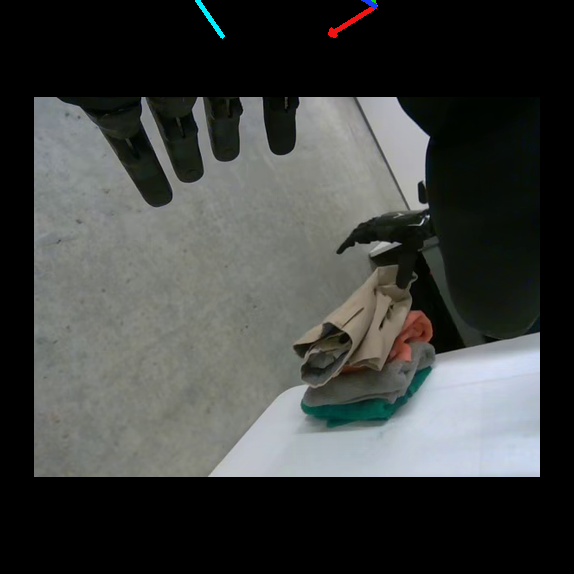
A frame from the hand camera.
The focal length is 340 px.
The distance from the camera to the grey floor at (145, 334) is 721 millimeters.
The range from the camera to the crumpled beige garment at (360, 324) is 539 millimeters.
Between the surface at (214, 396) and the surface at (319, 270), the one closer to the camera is the surface at (214, 396).
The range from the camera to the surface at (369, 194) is 2057 millimeters.
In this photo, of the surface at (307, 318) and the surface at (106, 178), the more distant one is the surface at (307, 318).
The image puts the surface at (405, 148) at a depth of 2322 millimeters.
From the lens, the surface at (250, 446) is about 748 millimeters away.
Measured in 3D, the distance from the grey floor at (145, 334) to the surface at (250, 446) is 334 millimeters.
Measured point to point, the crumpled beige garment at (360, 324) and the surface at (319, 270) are 805 millimeters apart.
